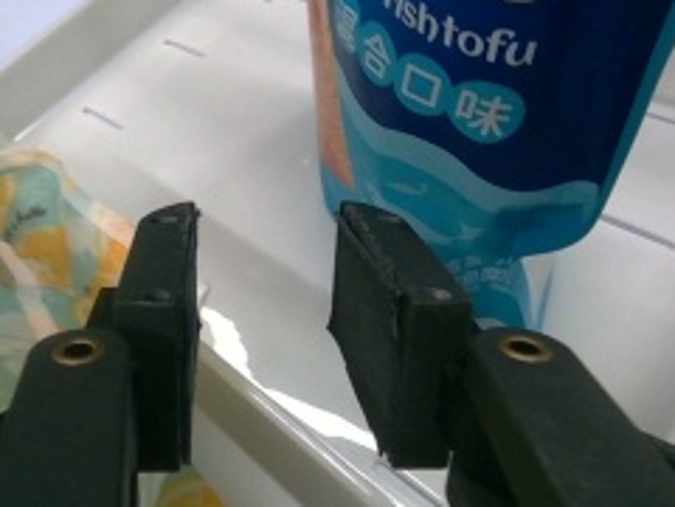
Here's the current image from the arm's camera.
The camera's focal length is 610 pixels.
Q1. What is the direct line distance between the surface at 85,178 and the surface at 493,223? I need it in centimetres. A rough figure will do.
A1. 20

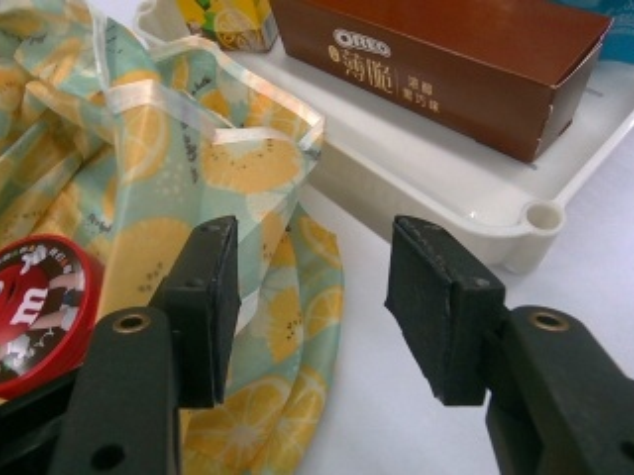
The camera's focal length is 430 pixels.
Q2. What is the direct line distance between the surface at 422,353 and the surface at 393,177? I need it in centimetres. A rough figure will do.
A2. 12

